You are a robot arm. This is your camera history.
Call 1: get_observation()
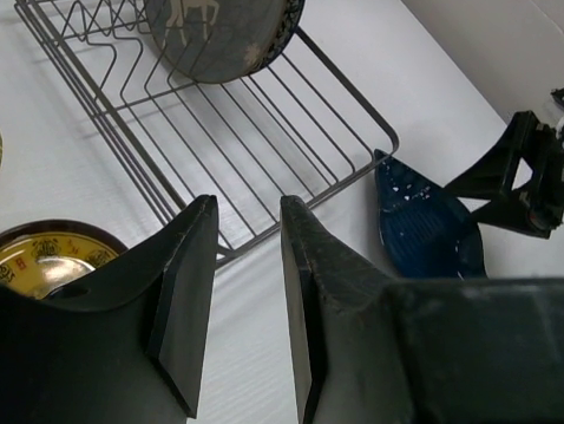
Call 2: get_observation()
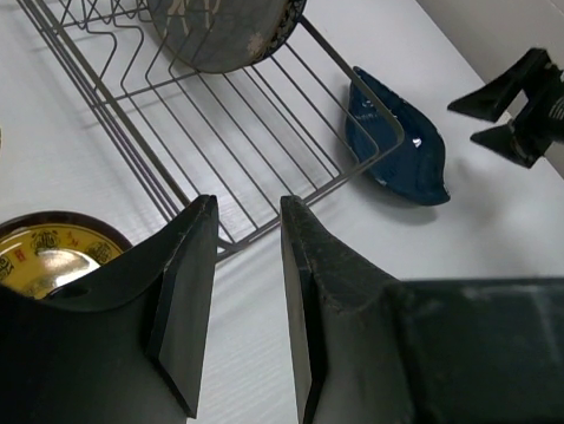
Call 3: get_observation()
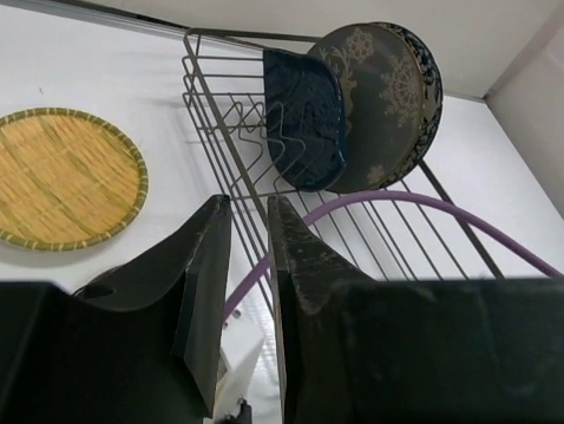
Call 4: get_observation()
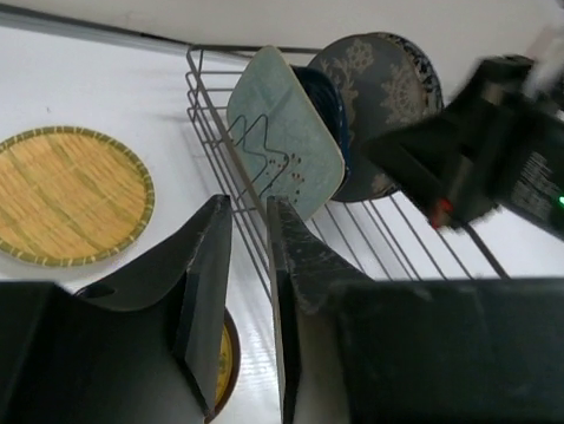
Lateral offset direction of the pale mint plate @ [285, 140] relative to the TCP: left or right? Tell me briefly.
Right for the pale mint plate @ [285, 140].
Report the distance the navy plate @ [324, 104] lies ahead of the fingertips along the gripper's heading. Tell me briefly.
The navy plate @ [324, 104]: 0.293 m.
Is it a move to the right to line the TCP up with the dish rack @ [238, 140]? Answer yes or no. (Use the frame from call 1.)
no
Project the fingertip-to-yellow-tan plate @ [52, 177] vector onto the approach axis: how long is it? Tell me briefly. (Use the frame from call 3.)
About 0.196 m.
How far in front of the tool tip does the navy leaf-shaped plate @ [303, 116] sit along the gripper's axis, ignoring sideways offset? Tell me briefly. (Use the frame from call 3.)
Looks like 0.309 m.
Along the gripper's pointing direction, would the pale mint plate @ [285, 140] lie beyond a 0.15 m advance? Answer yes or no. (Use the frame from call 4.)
yes
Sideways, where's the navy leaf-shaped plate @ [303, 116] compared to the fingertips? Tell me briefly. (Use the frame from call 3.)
Roughly 0.054 m right for the navy leaf-shaped plate @ [303, 116].
